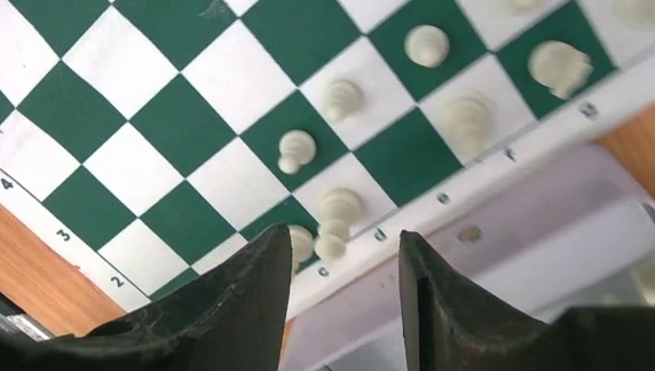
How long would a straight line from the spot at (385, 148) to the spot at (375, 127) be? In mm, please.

About 11 millimeters.

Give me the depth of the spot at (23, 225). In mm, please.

About 274 millimeters.

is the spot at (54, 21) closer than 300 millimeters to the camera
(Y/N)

Y.

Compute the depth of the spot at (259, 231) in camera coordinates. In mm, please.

About 252 millimeters.

